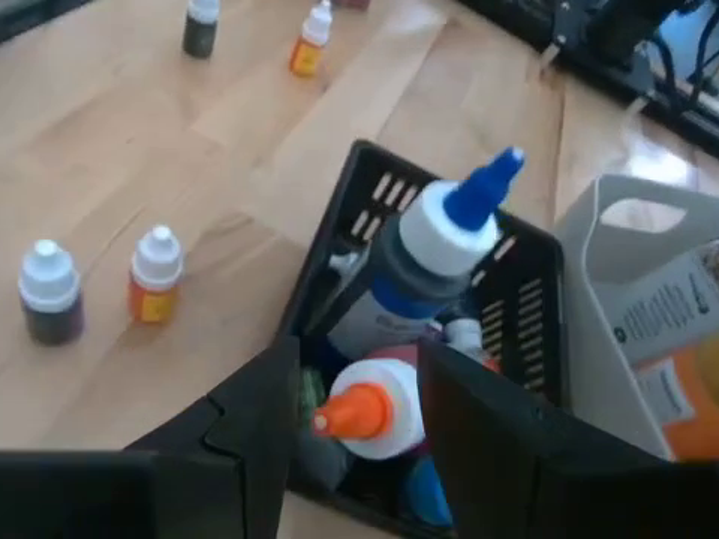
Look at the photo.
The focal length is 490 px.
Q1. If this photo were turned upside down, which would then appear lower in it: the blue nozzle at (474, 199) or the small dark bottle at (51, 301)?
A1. The blue nozzle.

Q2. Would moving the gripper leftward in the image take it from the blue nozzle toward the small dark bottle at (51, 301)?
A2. Yes.

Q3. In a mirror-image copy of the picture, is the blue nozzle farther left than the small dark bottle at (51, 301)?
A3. Yes.

